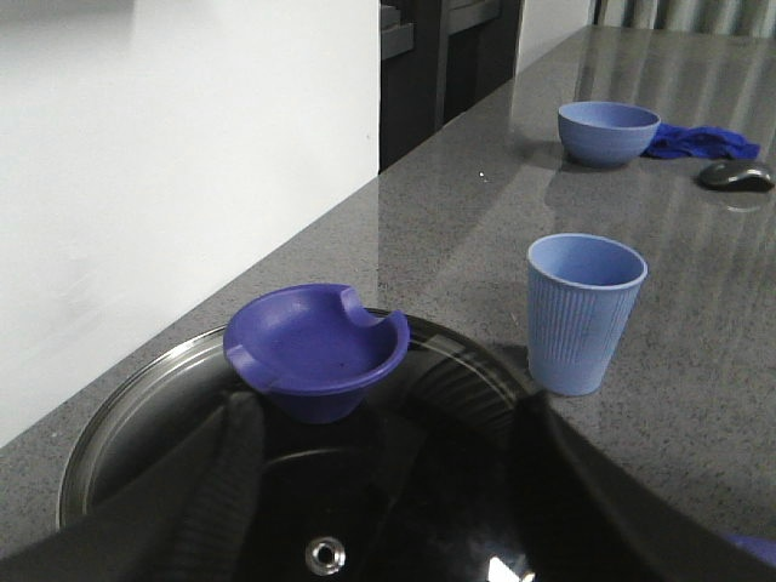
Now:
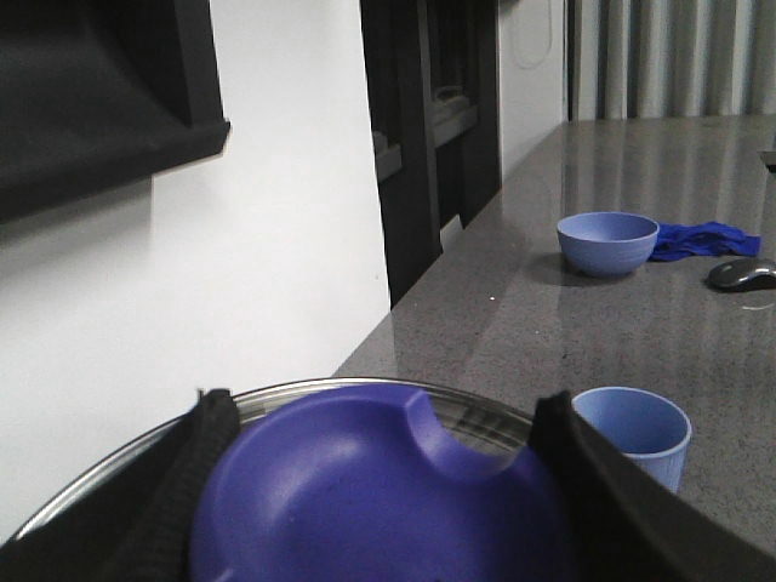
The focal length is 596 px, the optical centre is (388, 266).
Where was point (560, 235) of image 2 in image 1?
[560, 119]
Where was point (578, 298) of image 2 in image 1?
[567, 182]
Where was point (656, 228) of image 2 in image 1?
[657, 121]
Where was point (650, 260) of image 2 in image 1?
[645, 154]
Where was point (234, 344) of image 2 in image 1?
[213, 162]
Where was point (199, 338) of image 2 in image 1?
[176, 145]
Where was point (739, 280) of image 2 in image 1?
[728, 180]
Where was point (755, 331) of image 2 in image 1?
[734, 226]
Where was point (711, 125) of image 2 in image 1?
[738, 44]
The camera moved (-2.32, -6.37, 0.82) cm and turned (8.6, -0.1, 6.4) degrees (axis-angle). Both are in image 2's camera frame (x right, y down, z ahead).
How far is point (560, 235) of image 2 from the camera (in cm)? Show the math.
Same point in image 1: (560, 119)
Lens distortion: small
Corrected for the turn = (560, 119) rotated by (-8.6, 0.1, -6.4) degrees = (544, 193)
Shift in y = 193 - 235 = -42 px
Pixels from centre = 193 - 266 = -73 px
Depth = (focal length * move down - pixels from centre * move ahead) / shift = (596 * (-6.37) - (-73) * 0.82) / (-42) = (-3796.52 - (-59.86)) / (-42) = -3736.66 / (-42) = 89.0 cm
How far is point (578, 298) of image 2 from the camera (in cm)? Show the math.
Same point in image 1: (567, 182)
Lens distortion: small
Corrected for the turn = (567, 182) rotated by (-8.6, 0.1, -6.4) degrees = (561, 253)
Shift in y = 253 - 298 = -45 px
Pixels from centre = 253 - 266 = -13 px
Depth = (focal length * move down - pixels from centre * move ahead) / shift = (596 * (-6.37) - (-13) * 0.82) / (-45) = (-3796.52 - (-10.66)) / (-45) = -3785.86 / (-45) = 84.1 cm
